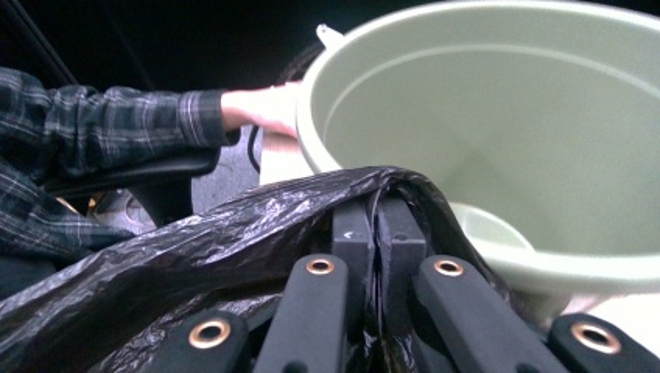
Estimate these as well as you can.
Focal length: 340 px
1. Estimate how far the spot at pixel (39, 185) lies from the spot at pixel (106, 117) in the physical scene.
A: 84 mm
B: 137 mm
B
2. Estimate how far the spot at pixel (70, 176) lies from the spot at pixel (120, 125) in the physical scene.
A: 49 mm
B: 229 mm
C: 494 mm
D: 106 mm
D
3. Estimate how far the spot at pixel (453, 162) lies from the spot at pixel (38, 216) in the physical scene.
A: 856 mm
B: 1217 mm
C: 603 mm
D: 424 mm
D
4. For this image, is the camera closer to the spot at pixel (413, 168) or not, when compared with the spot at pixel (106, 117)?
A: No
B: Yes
B
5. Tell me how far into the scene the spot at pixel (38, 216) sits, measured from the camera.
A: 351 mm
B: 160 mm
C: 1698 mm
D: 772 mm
A
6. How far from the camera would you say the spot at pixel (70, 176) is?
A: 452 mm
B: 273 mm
A
